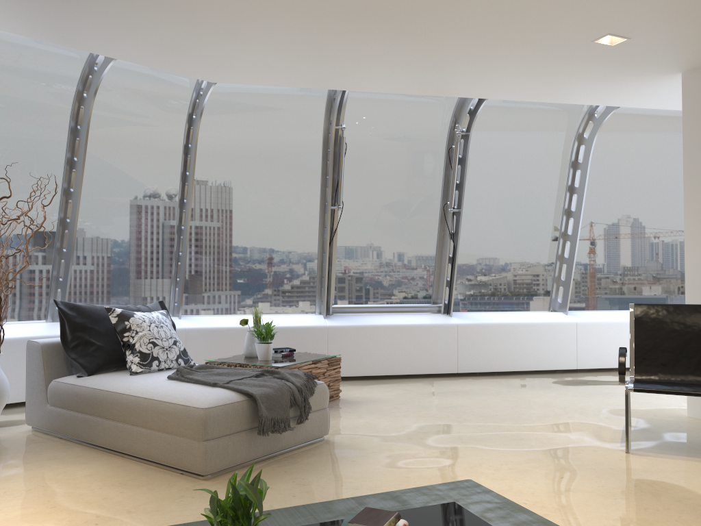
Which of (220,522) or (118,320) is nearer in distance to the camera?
(220,522)

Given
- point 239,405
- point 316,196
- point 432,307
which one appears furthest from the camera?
point 432,307

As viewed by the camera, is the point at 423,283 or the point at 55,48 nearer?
the point at 55,48

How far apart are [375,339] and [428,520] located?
14.9 ft

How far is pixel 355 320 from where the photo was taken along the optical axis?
23.0 ft

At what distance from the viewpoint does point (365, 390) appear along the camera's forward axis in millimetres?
6275

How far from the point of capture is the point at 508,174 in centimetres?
734

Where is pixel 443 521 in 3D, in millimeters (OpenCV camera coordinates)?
(368, 1016, 2388)

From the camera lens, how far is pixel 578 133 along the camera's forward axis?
728cm

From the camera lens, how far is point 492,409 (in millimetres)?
5369

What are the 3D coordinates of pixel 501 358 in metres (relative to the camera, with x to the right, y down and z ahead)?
(1.80, 1.14, 7.22)

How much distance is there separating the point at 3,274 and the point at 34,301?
1.35 m

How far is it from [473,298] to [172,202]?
3.81 metres

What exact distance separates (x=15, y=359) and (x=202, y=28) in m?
3.38

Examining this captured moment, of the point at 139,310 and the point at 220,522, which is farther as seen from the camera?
the point at 139,310

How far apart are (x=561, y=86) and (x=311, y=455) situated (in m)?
3.92

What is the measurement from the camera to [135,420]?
381 cm

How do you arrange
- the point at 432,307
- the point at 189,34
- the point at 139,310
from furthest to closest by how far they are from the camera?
the point at 432,307
the point at 139,310
the point at 189,34

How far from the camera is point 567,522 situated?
2.86 m

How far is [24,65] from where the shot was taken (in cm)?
525

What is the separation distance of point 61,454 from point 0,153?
9.57 feet

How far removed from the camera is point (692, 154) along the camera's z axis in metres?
5.08

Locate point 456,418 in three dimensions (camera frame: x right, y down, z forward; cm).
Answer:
(88, 128, 500)
